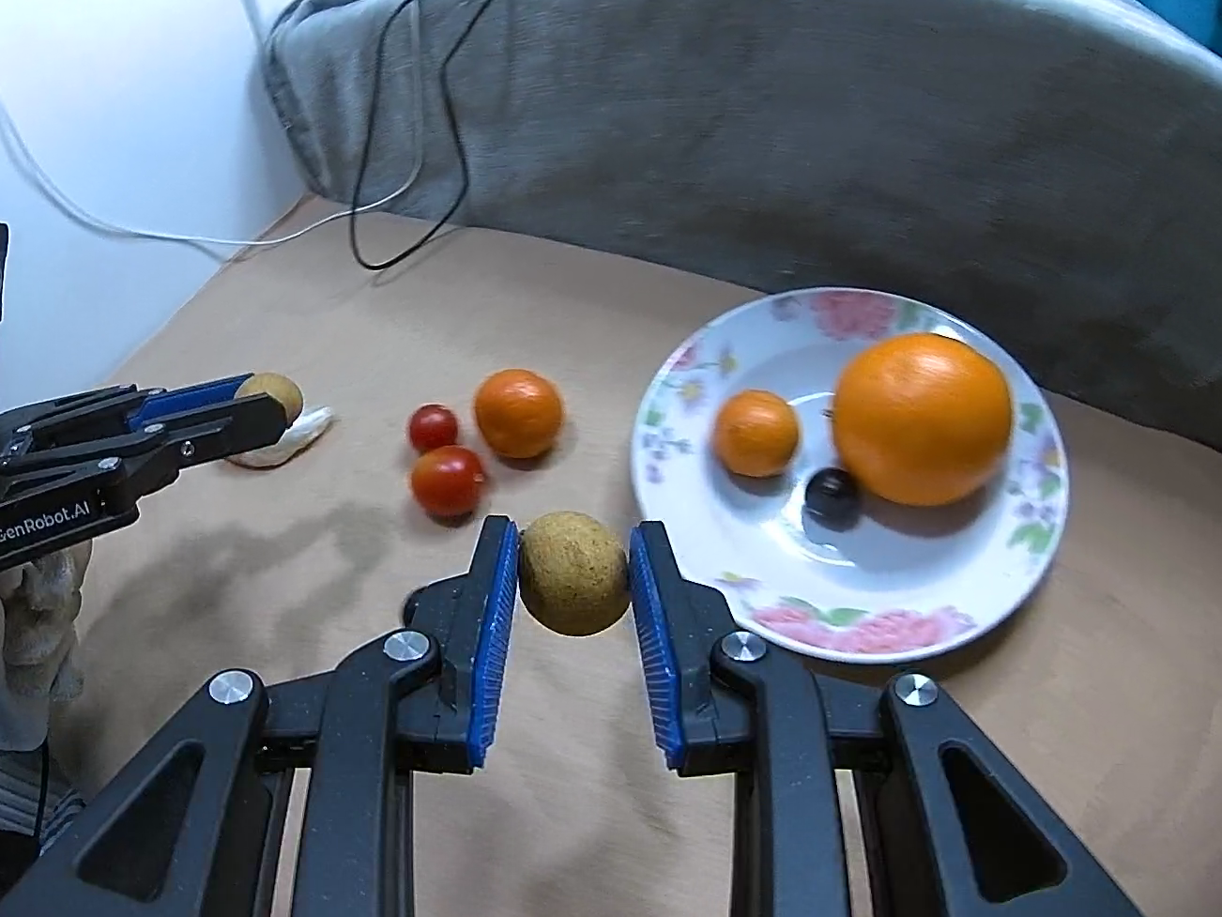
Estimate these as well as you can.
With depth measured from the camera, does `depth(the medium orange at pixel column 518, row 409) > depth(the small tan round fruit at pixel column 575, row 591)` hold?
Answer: yes
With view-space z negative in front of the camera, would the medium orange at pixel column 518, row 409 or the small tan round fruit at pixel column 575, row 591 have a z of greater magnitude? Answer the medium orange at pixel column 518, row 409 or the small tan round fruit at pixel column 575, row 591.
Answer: the medium orange
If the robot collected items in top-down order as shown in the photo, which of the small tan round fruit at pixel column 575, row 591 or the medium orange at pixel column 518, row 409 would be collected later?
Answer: the small tan round fruit
